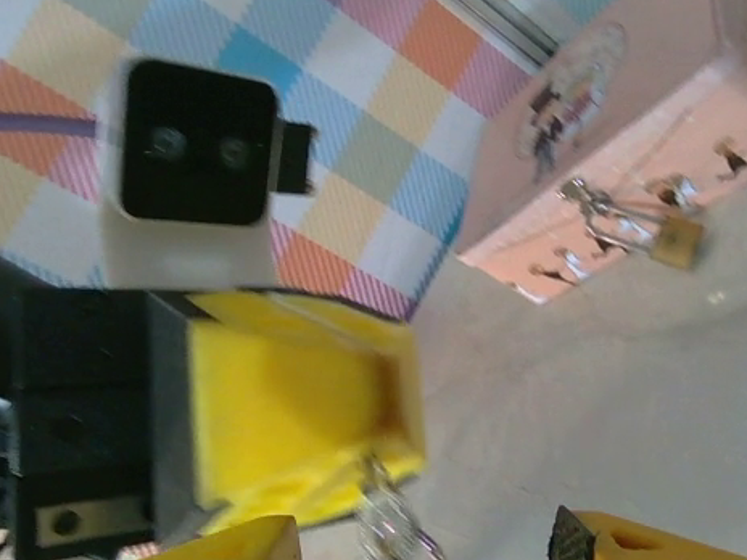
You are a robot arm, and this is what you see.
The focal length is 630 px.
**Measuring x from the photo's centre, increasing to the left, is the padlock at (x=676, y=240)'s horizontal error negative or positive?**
negative

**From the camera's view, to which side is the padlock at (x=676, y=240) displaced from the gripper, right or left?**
right

